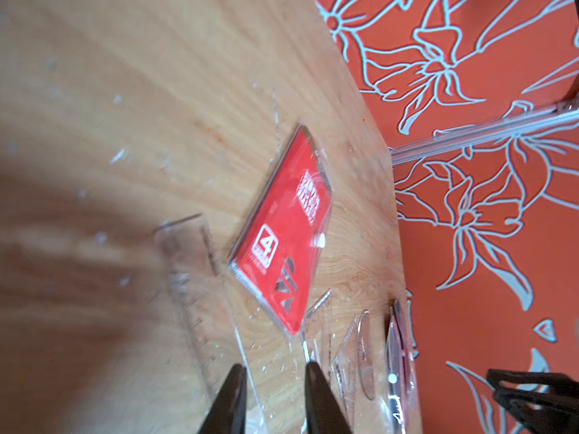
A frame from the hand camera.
Input: camera to the red card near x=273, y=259 distance pls
(in centimeters) Number only.
Output: 17.5
